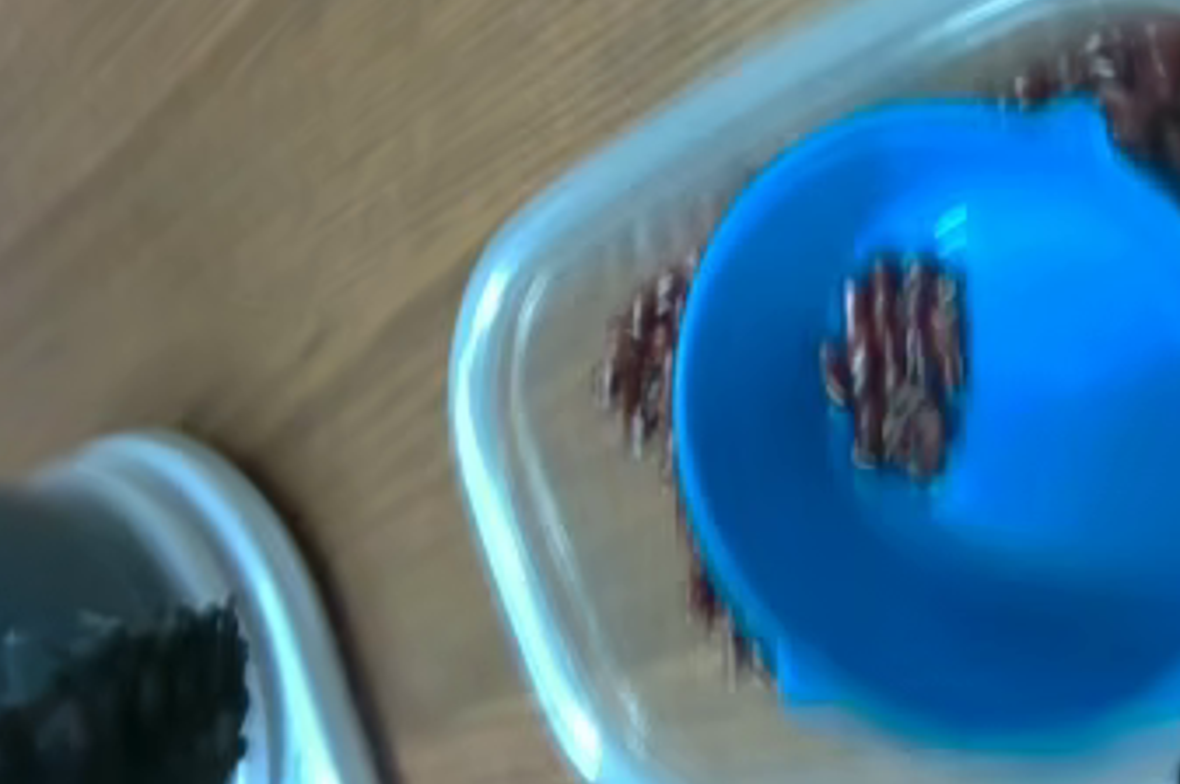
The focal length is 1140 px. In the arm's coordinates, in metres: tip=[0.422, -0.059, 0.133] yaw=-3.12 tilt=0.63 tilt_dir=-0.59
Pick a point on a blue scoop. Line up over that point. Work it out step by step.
Blue scoop: pixel (989, 607)
Going straight down, the gripper lands at: (1065, 422)
Error right in the image ~ -0.009 m
Error up in the image ~ -0.029 m
Image right, in the arm's axes = (cos(yaw), sin(yaw)) = (cos(-3.12), sin(-3.12)) = (-1.000, -0.022)
Image up, in the arm's axes = (-sin(yaw), cos(yaw)) = (0.022, -1.000)
Move = error right * image right + error up * image up = -0.009 * (-1.000, -0.022) + (-0.029) * (0.022, -1.000) = (0.008, 0.029) m
Goal = tip + move = (0.422, -0.059) + (0.008, 0.029) = (0.430, -0.030) m
Length of the move = sqrt(0.008**2 + 0.029**2) = 0.030 m
Lined up before moving (within 0.02 m)? 0.030 >= 0.02, so no
